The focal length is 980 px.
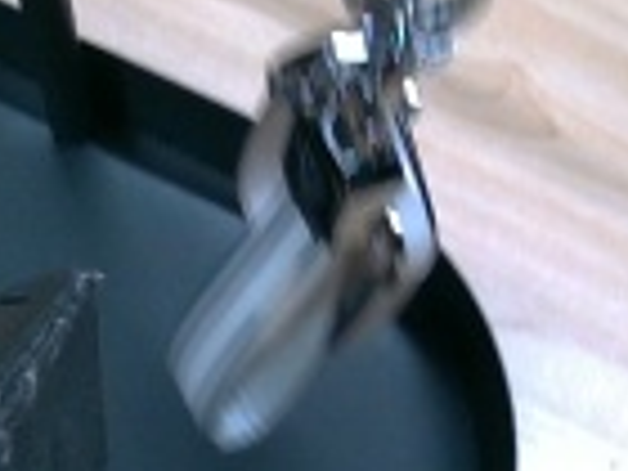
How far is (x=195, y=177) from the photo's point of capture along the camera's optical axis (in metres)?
0.269

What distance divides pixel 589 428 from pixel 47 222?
0.154 m

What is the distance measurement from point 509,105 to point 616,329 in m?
0.076

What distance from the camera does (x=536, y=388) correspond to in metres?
0.257

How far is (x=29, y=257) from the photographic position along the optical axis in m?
0.257

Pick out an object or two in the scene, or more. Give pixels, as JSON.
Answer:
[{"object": "shiny silver keychain", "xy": [320, 271]}]

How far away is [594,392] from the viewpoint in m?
0.258

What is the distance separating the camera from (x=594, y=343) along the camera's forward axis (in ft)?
0.869

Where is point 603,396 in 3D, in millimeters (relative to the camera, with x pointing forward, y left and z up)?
(258, -77, -43)

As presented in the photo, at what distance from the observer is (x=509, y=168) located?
28.8 centimetres

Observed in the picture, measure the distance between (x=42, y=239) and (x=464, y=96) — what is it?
0.430 feet

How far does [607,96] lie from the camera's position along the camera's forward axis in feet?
0.998

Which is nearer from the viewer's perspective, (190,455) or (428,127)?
(190,455)

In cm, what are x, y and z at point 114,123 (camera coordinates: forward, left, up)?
(27.2, 5.5, 3.1)

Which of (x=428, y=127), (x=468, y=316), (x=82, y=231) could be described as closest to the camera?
(x=468, y=316)

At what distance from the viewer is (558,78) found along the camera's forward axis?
0.305 metres

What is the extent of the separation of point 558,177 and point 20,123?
0.155 meters
